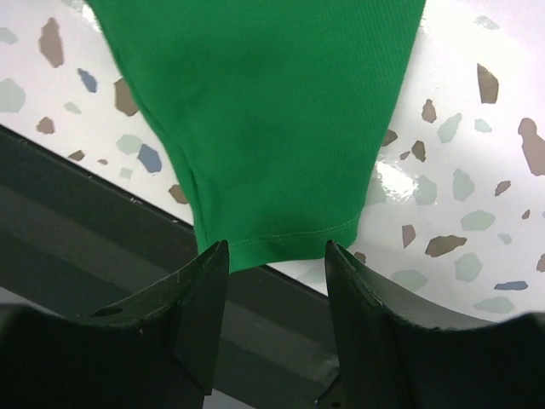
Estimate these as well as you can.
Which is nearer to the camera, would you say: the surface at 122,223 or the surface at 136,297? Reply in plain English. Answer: Should be the surface at 136,297.
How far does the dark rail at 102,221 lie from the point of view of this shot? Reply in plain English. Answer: The depth is 19.4 cm.
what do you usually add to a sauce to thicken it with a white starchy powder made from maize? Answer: cornstarch
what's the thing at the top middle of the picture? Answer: a piece of green fabric
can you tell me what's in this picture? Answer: a green cloth lies on a white speckled surface and hangs slightly over its dark edge, with two black gripper fingers at the bottom.
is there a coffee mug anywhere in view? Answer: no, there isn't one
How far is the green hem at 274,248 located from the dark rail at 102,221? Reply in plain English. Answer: Straight line: 10.3 cm.
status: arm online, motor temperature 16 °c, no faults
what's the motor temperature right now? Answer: the motor temperature is 16 °c.
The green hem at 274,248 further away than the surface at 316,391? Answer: No.
